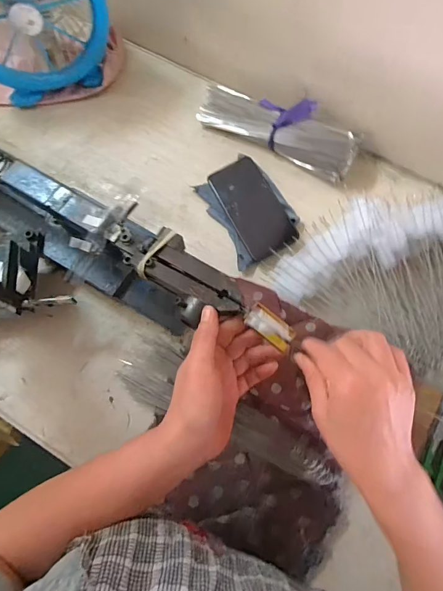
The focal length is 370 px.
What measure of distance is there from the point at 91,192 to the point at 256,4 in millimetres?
365

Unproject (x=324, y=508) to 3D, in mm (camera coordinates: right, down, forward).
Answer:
(119, 242, 431)

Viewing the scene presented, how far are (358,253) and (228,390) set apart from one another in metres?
0.26

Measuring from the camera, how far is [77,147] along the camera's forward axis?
612mm

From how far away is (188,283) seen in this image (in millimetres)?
358

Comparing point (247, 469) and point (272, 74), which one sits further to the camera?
point (272, 74)

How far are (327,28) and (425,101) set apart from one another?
0.551 feet

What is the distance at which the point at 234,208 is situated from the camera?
552mm

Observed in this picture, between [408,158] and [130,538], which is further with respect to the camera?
[408,158]

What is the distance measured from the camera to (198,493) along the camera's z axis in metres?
0.44

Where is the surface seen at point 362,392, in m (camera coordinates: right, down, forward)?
(0.105, 0.072, 0.272)

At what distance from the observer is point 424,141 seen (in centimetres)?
52.7

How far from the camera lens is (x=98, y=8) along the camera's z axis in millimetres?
535

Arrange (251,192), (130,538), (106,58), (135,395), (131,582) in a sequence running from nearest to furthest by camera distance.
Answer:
1. (131,582)
2. (130,538)
3. (135,395)
4. (251,192)
5. (106,58)

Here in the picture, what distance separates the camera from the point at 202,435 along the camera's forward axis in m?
0.30

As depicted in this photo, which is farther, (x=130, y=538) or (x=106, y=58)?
(x=106, y=58)

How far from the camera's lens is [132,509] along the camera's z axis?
31.0cm

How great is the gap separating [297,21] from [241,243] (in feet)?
1.03

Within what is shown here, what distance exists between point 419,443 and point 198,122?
565mm

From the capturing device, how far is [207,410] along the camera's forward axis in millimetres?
304

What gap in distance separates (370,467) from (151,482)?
168mm

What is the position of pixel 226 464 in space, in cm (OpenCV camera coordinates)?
(0.7, 20.3, 45.5)

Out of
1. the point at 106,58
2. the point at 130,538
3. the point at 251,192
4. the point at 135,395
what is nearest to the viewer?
the point at 130,538
